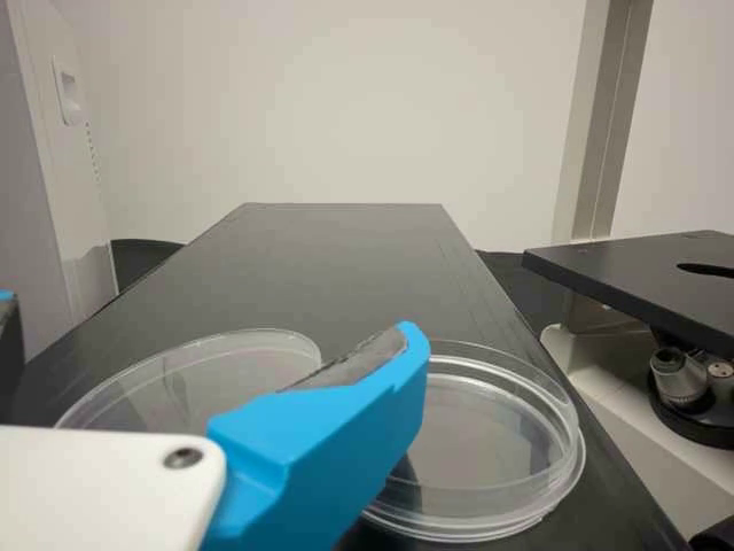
### Give the depth of the petri dish at (482, 449) relative to the camera. Tell me briefly.
About 17.6 cm.

### Does pixel (4, 196) sit beyond the 70 cm mark from the camera? Write 1 for yes and 0 for no.
0

### Work out how far pixel (67, 219) is from the camera's viewpoint. Answer in a sentence.
The camera is 36.1 cm from pixel (67, 219).

### What's the camera depth reading for pixel (184, 169)? Answer in a sentence.
It's about 100.9 cm away.

### distance pixel (168, 55) and the petri dish at (482, 449)
Tell me briefly.
98.1 cm or so.

### Guess how far pixel (452, 88) is from the lens. Answer in a sentence.
I'd estimate 91.0 cm.

